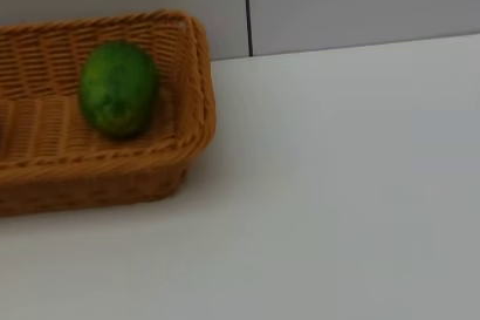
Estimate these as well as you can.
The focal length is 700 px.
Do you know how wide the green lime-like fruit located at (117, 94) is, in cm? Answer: Probably around 5.3 cm.
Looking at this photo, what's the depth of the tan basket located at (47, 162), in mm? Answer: The depth is 447 mm.
